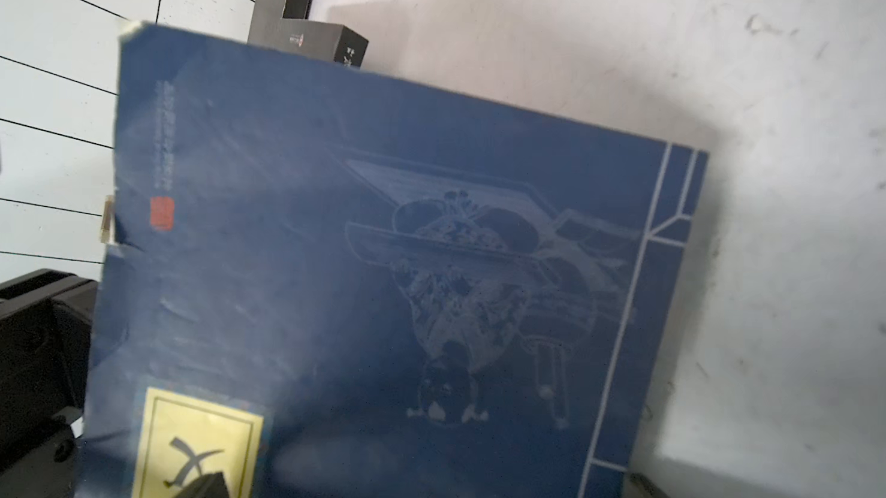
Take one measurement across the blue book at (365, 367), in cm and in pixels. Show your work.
Physical span ≈ 12.5 cm
Endpoints: (96, 304), (635, 430)
Apparent span = √((635 - 96)² + (430 - 304)²) = 554 px
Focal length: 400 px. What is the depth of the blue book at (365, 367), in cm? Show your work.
Depth = focal length × physical span / apparent span = 400 × 12.5 / 554 = 9.0 cm
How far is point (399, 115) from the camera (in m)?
0.088
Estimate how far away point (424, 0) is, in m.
0.193
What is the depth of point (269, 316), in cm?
9.0
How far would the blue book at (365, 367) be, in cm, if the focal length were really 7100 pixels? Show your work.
Depth = focal length × physical span / apparent span = 7100 × 12.5 / 554 = 160.2 cm
